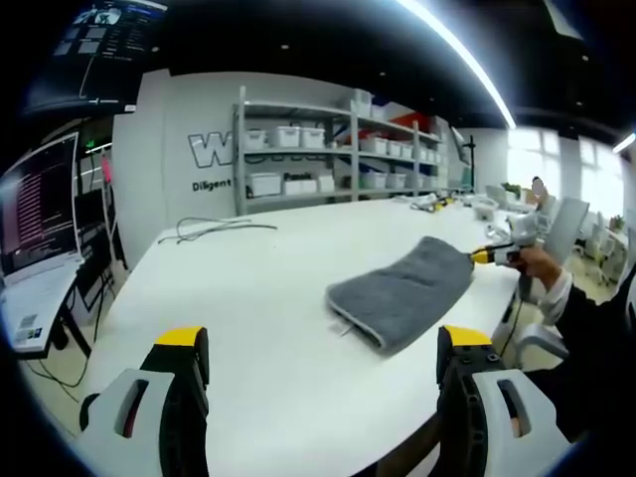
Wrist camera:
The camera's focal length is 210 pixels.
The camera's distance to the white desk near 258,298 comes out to 38.0 cm.
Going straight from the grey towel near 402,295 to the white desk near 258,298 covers 26.1 cm.
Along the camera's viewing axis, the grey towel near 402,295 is 32.3 cm out.
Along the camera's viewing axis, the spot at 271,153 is 263.1 cm out.
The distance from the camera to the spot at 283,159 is 288.5 cm.
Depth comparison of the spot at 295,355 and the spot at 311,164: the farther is the spot at 311,164.
